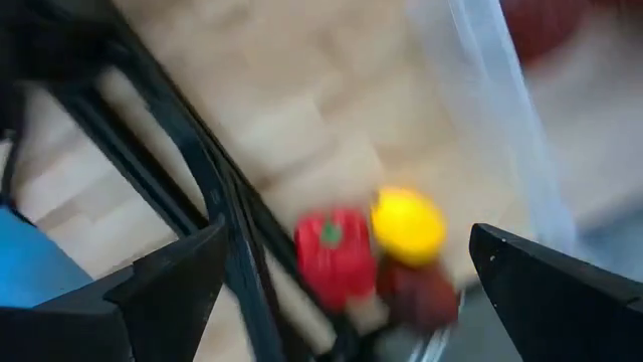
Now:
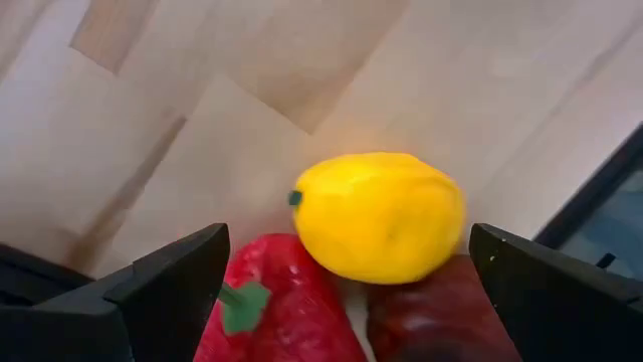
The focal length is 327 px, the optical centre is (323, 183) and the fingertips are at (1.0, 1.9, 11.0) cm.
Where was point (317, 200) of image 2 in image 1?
[386, 212]
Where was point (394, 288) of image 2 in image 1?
[398, 263]
